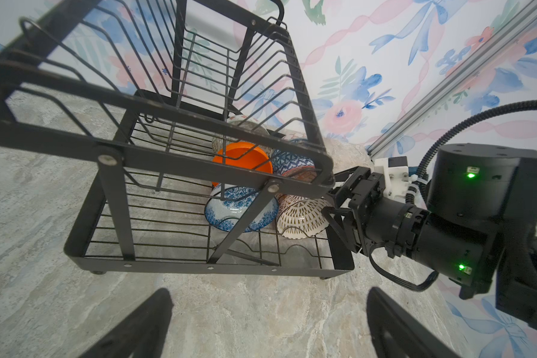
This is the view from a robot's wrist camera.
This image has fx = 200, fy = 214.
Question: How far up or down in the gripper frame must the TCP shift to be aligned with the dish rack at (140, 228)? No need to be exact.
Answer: Down 11 cm

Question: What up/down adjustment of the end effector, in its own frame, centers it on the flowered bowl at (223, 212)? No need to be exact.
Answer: Down 10 cm

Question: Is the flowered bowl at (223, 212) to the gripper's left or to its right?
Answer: Left

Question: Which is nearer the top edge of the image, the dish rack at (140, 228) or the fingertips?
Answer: The dish rack at (140, 228)

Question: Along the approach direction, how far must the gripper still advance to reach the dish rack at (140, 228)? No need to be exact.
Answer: Approximately 19 cm

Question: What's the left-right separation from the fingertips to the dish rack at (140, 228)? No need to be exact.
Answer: Left 20 cm

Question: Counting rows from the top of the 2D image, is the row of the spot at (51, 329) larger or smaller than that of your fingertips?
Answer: Larger

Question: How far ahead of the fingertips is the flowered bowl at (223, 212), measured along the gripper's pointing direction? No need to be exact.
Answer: Approximately 22 cm

